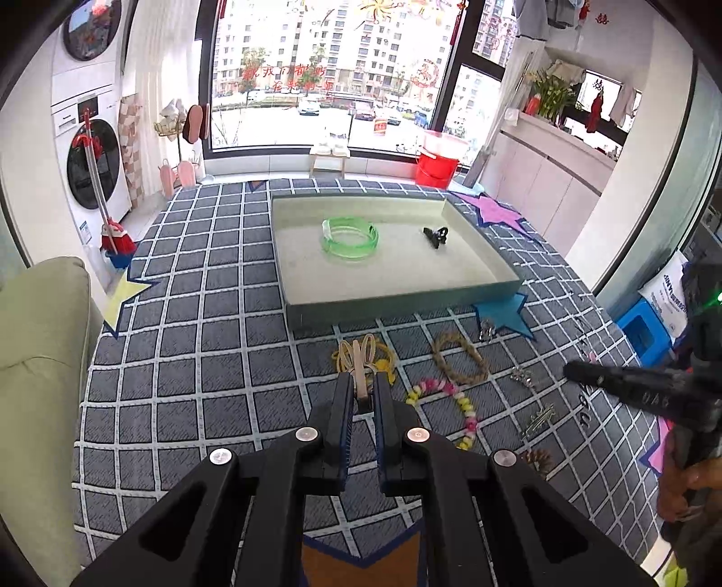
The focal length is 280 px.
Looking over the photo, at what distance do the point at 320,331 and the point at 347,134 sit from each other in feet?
6.754

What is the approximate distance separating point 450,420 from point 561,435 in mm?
134

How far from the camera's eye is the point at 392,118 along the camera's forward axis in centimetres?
176.6

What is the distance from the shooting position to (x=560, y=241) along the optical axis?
1400 mm

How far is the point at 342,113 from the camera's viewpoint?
5.510ft

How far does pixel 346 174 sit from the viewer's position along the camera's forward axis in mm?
1924

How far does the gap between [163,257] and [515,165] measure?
7.198 ft

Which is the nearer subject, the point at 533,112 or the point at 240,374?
the point at 240,374

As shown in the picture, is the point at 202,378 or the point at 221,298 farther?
the point at 221,298

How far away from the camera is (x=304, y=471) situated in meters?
0.064

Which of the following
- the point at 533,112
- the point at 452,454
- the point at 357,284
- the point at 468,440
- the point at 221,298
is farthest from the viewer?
the point at 533,112

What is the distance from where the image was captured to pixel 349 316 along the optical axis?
10.06 inches

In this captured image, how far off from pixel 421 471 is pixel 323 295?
0.754 feet

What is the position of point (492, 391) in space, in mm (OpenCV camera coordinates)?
(123, 79, 237)

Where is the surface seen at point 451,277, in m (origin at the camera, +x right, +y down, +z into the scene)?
(0.111, -0.040, 0.340)

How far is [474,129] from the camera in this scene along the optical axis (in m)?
1.862

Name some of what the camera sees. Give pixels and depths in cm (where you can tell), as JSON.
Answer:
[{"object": "tray", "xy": [397, 303], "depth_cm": 26.3}, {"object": "smooth cream hair clip", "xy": [359, 357], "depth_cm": 14.2}, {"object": "rough braided rope ring", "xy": [460, 357]}, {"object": "glossy clear-green plastic bangle", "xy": [350, 235]}, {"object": "matt woven carpet", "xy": [190, 316], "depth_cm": 23.6}, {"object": "shiny black clip", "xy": [436, 236], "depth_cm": 37.7}]

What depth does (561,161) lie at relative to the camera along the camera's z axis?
1265 millimetres
